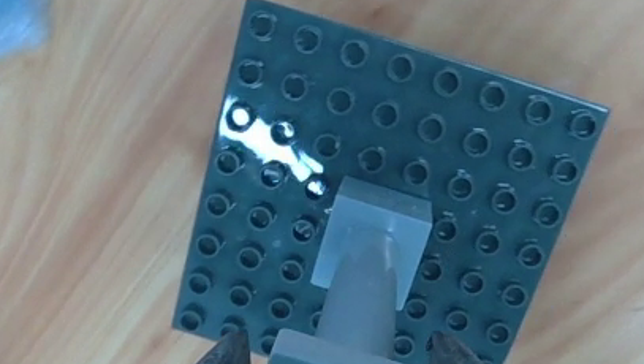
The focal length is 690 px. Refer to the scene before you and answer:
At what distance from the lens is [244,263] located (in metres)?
0.245

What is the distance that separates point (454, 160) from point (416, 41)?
61 mm

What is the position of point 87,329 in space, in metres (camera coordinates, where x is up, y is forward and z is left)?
(-0.075, 0.344, 0.118)

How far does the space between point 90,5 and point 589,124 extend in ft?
0.693

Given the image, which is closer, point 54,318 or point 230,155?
point 230,155

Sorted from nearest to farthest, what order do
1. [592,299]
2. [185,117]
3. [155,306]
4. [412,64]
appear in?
[412,64] → [592,299] → [185,117] → [155,306]

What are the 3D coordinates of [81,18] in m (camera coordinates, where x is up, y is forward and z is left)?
(0.070, 0.309, 0.104)

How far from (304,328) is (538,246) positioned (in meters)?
0.087

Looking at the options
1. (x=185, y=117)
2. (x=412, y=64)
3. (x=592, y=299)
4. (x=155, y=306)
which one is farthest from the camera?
(x=155, y=306)

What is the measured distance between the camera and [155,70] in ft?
0.997

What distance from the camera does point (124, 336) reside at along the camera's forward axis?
1.110 feet

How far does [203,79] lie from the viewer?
11.76 inches

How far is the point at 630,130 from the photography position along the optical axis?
9.99 inches

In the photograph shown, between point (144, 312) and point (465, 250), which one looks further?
point (144, 312)

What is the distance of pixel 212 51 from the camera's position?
0.295m

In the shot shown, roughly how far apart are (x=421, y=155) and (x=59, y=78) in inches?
7.01

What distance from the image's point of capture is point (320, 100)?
0.234m

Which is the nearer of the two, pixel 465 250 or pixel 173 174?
pixel 465 250

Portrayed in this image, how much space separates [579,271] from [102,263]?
0.720 ft

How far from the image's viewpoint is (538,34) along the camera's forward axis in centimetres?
25.7

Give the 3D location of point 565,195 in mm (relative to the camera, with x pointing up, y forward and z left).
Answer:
(-5, 229, -82)

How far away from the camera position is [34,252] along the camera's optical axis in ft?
1.125

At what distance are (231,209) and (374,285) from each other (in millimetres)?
89
